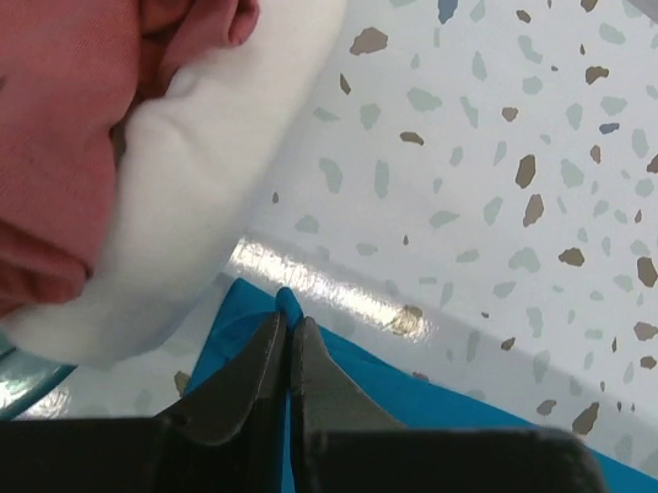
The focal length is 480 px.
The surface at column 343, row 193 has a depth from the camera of 24.1 cm.
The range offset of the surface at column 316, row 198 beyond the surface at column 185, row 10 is 10.2 cm.
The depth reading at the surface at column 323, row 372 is 9.8 cm.
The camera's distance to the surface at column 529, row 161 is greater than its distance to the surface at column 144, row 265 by 15.0 cm.
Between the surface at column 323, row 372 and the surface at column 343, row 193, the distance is 15.2 cm.
